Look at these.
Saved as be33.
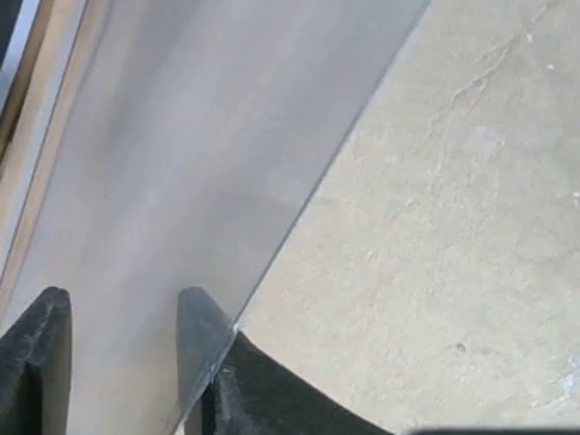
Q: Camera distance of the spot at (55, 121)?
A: 380 mm
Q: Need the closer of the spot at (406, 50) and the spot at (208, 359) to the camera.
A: the spot at (208, 359)
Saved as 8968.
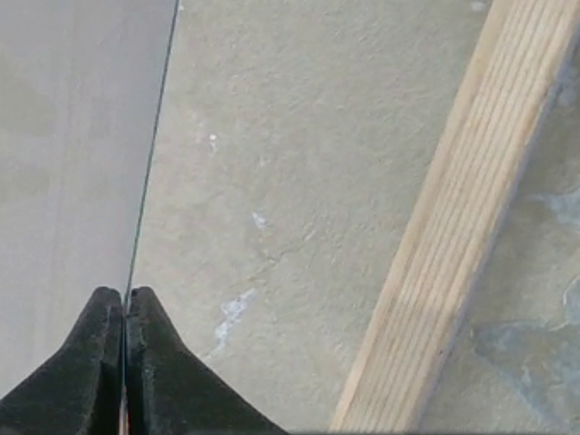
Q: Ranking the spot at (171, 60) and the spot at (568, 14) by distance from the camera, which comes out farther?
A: the spot at (171, 60)
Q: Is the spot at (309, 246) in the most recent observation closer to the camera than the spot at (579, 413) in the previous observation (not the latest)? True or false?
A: true
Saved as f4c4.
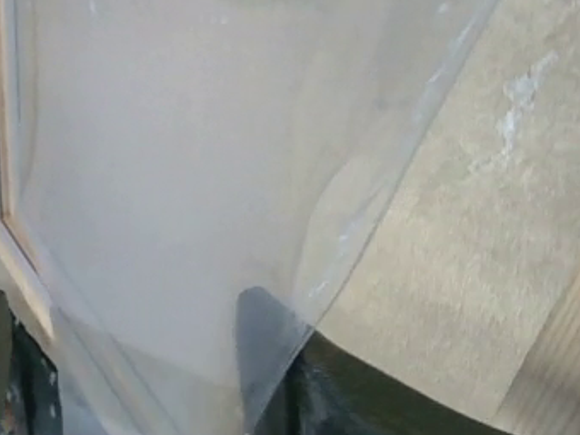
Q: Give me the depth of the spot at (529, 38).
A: 149 mm
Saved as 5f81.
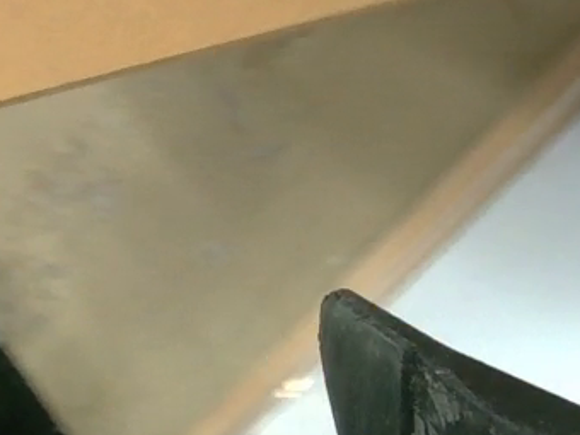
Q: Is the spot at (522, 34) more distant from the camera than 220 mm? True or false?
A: true
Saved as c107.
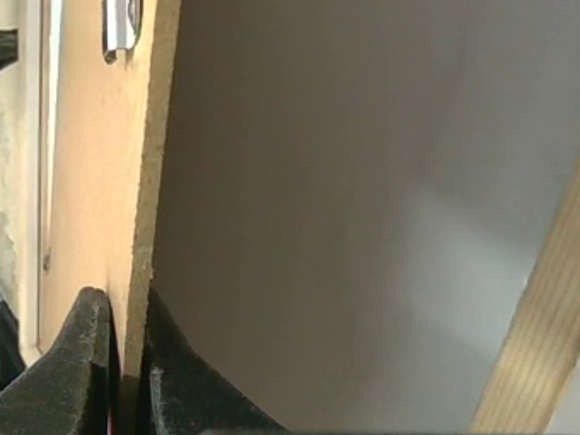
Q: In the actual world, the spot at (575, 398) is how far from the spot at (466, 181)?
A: 53 mm
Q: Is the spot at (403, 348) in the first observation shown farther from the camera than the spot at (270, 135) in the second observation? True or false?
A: true
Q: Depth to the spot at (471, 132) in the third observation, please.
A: 163 mm
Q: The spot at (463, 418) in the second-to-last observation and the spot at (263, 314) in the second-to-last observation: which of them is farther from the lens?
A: the spot at (263, 314) in the second-to-last observation
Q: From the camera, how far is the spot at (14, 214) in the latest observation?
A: 515 mm
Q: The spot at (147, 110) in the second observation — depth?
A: 227 mm
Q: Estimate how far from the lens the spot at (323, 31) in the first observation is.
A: 291 mm
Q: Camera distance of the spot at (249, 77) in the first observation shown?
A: 309 mm
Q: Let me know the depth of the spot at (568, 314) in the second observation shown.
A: 192 mm
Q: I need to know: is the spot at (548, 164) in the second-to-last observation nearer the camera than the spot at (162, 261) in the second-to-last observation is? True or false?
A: true
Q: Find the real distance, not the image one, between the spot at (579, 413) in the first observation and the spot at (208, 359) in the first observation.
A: 175 mm
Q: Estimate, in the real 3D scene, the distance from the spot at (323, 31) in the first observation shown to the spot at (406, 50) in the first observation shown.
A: 33 mm
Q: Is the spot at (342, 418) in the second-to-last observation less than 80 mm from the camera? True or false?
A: false
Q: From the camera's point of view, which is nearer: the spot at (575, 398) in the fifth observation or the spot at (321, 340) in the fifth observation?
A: the spot at (575, 398) in the fifth observation
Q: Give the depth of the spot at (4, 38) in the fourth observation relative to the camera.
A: 211 mm
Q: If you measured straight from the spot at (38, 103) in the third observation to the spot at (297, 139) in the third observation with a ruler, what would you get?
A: 205 mm
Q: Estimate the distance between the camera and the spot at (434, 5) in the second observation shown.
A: 200 mm
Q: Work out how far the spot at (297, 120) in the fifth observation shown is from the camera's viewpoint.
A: 233 mm
